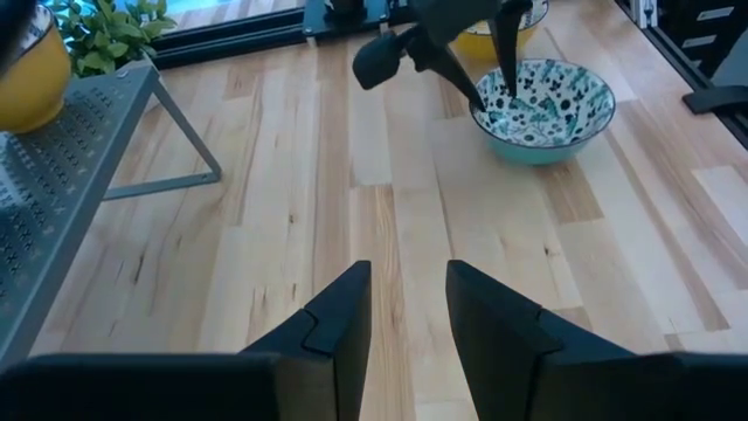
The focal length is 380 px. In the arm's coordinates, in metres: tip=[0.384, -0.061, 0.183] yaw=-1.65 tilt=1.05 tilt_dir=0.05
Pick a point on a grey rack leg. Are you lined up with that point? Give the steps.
Grey rack leg: pixel (193, 180)
Spot straight below the gripper: (451, 417)
Error right in the picture ≈ -0.256 m
Error up in the picture ≈ 0.242 m
Picture right, in the arm's axes = (cos(yaw), sin(yaw)) = (cos(-1.65), sin(-1.65)) = (-0.079, -0.997)
Picture up, in the arm's axes = (-sin(yaw), cos(yaw)) = (0.997, -0.079)
Move = error right × picture right + error up × picture up = -0.256 × (-0.079, -0.997) + 0.242 × (0.997, -0.079) = (0.261, 0.236) m
Goal = tip + move = (0.384, -0.061) + (0.261, 0.236) = (0.645, 0.175) m
Length of the move = √(0.261² + 0.236²) = 0.352 m
Lined up (within 0.02 m)? 0.352 ≥ 0.02, so no
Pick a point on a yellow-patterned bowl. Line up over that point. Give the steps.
Yellow-patterned bowl: pixel (35, 80)
Spot straight below the gripper: (451, 417)
Error right in the picture ≈ -0.247 m
Error up in the picture ≈ 0.176 m
Picture right, in the arm's axes = (cos(yaw), sin(yaw)) = (cos(-1.65), sin(-1.65)) = (-0.079, -0.997)
Picture up, in the arm's axes = (-sin(yaw), cos(yaw)) = (0.997, -0.079)
Move = error right × picture right + error up × picture up = -0.247 × (-0.079, -0.997) + 0.176 × (0.997, -0.079) = (0.195, 0.232) m
Goal = tip + move = (0.384, -0.061) + (0.195, 0.232) = (0.579, 0.171) m
Length of the move = √(0.195² + 0.232²) = 0.303 m
Already lined up (within 0.02 m)? 0.303 ≥ 0.02, so no
